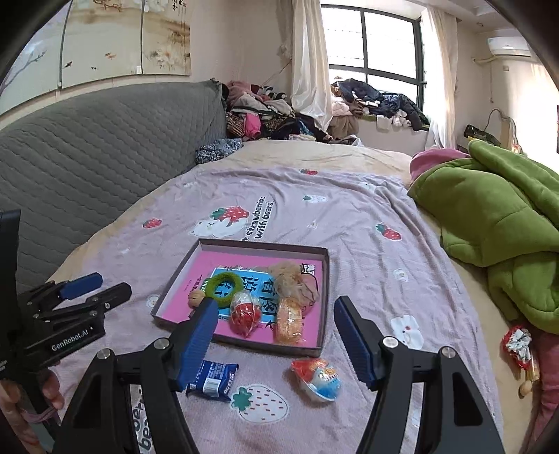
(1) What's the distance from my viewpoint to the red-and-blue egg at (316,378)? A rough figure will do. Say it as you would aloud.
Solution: twenty-three centimetres
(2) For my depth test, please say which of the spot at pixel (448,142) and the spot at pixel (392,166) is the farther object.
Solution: the spot at pixel (448,142)
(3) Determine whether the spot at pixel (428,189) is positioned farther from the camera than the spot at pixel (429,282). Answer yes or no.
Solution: yes
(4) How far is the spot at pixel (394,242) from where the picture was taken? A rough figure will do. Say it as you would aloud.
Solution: forty-nine centimetres
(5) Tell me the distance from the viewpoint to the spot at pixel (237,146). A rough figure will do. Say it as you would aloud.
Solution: one hundred thirty-eight centimetres
